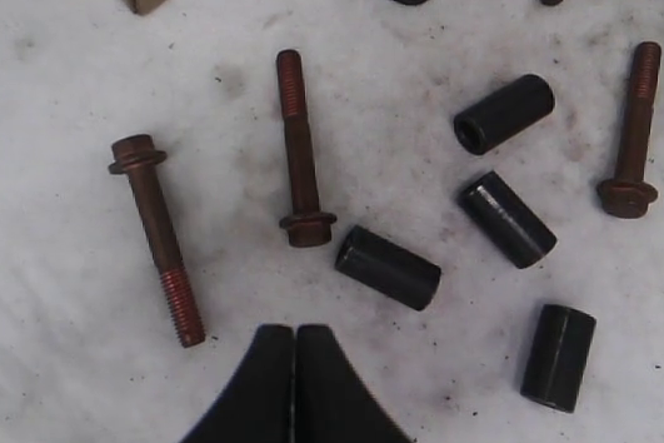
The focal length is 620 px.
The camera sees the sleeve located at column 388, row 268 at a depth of 21 cm.
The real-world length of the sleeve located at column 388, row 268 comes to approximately 4 cm.
